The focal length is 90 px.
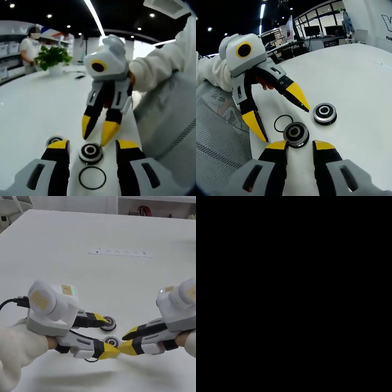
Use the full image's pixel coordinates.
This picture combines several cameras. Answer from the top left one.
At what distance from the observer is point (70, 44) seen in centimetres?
342.5

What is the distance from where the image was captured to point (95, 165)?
0.115 metres

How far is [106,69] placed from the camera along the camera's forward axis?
144 mm

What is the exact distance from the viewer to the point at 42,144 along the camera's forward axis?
0.441 feet

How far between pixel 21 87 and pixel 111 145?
2.142 ft

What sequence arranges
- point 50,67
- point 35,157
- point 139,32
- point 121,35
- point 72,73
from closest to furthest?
point 35,157 < point 50,67 < point 72,73 < point 139,32 < point 121,35

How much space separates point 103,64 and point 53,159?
0.147m

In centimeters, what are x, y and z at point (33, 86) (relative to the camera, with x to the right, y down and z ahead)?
(-41.1, -7.5, 44.0)

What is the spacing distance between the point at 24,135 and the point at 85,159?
6.31 inches

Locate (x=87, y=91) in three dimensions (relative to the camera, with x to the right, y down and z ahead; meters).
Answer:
(-0.052, -0.032, 0.412)

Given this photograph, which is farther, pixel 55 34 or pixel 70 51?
pixel 70 51

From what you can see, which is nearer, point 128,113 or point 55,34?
point 128,113

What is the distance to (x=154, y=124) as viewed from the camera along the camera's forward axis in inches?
8.14

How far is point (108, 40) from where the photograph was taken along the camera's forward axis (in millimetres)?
128

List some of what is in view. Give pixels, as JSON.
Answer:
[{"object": "loose black rubber ring", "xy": [91, 177]}]

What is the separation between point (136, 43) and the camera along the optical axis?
3861 mm

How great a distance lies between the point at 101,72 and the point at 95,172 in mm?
176

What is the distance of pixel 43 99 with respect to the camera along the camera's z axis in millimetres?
304
